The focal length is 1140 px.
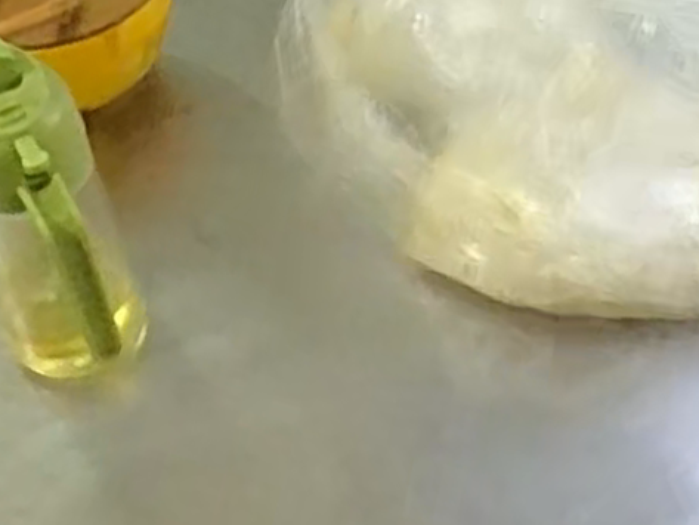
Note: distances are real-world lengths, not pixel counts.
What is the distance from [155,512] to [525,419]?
18.4 cm

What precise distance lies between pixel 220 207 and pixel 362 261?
0.332 ft

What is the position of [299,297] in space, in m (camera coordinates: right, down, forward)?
(-0.028, 0.019, 0.625)

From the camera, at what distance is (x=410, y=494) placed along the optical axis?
55.1cm

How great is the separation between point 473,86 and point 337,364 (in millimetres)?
163

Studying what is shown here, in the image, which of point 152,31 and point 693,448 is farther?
point 152,31

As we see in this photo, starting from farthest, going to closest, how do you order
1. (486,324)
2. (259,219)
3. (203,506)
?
1. (259,219)
2. (486,324)
3. (203,506)

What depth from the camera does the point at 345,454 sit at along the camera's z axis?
0.562m

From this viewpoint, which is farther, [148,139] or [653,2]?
[148,139]

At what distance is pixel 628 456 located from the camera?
21.82 inches

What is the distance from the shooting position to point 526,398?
580 mm

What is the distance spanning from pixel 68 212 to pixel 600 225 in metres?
0.263

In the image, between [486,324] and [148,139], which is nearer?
[486,324]

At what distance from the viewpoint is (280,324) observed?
0.611 meters

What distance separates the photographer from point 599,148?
1.975 ft

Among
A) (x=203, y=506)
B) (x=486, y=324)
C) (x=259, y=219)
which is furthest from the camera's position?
(x=259, y=219)

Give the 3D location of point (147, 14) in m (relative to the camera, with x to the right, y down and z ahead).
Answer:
(-0.121, -0.148, 0.670)

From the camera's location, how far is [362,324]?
61.0cm

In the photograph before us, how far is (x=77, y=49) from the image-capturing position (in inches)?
26.45

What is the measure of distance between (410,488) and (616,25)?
10.57 inches

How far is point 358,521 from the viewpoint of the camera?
543 millimetres

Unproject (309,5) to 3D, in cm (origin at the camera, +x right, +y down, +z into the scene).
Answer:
(-2.5, -16.3, 71.8)

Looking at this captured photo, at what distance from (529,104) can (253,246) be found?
176 millimetres
